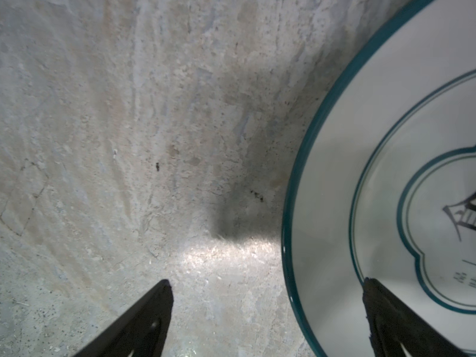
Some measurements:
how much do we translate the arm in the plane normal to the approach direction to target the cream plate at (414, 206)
Right: 7.4 centimeters, up: 3.0 centimeters
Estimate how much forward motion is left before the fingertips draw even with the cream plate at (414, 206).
2.0 centimeters
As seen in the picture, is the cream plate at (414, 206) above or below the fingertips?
Above
